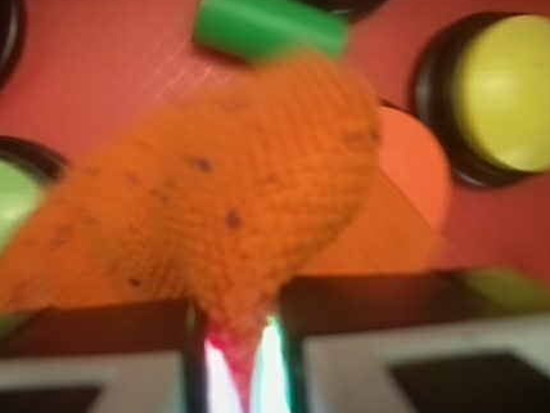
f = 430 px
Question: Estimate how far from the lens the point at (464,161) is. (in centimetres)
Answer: About 20 centimetres from the camera.

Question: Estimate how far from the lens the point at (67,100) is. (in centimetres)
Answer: About 18 centimetres from the camera.

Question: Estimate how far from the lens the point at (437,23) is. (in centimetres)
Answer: About 21 centimetres from the camera.

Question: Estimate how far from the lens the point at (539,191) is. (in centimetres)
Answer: About 23 centimetres from the camera.

